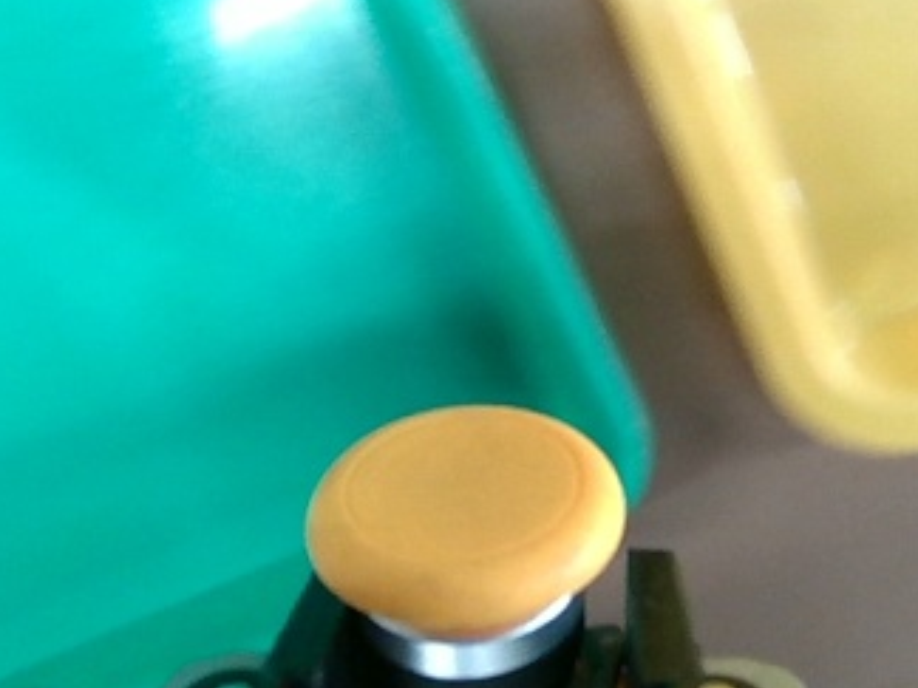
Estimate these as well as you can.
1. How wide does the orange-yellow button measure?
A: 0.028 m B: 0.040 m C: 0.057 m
B
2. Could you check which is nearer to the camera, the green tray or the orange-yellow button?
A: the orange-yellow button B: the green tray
A
